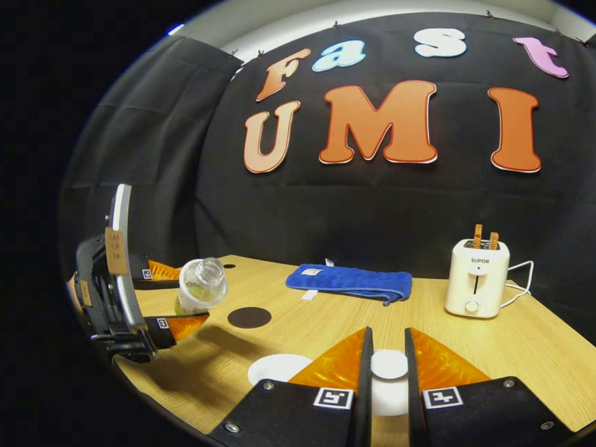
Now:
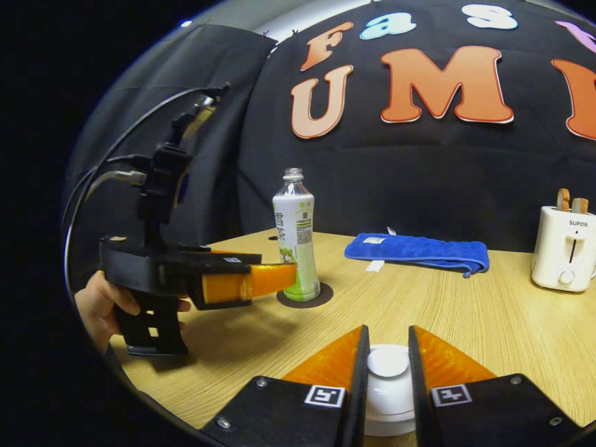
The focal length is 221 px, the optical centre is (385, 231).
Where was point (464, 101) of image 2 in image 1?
[393, 142]
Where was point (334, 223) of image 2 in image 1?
[280, 252]
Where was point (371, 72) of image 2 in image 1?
[316, 109]
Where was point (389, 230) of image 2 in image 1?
[327, 261]
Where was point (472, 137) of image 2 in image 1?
[398, 176]
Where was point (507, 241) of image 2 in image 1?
[434, 270]
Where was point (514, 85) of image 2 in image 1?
[443, 122]
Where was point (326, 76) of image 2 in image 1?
[277, 110]
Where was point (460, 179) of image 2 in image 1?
[386, 216]
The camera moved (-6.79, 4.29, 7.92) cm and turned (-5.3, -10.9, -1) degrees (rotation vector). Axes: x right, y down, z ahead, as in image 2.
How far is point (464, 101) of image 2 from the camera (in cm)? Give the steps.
Match in image 1: (393, 142)
Lens distortion: too large to triangulate
Estimated depth ~ 43.6 cm
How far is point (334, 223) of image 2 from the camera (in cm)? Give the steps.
Match in image 1: (280, 252)
Lens distortion: too large to triangulate
Estimated depth ~ 71.5 cm
